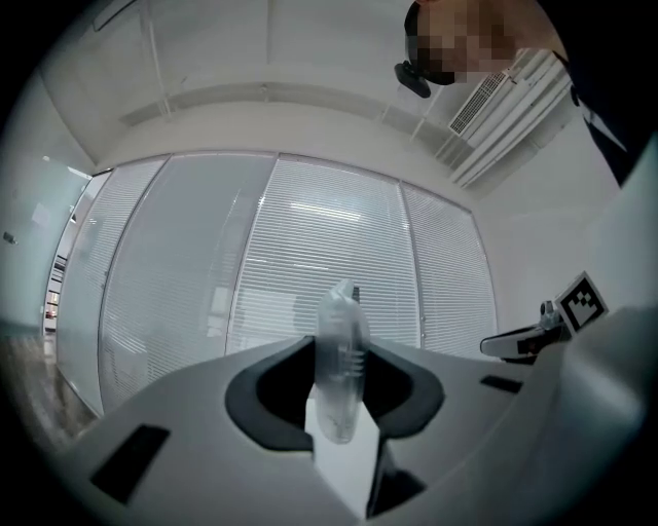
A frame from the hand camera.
The camera is separated from the surface at (385,212) by 1.073 metres.
As the crow flies, the surface at (352,183) to the surface at (385,212) is 0.335 metres.
In this image, the depth of the surface at (352,183) is roughly 1.103 metres.
Seen from the camera, the surface at (339,184) lies at a depth of 1.069 metres.
From where the picture was taken, the surface at (280,252) is about 0.804 metres away.
Taking depth into account, the surface at (328,199) and the surface at (343,196) are 0.122 metres apart.
Relative to the camera, the surface at (398,195) sits at a depth of 1.175 metres.
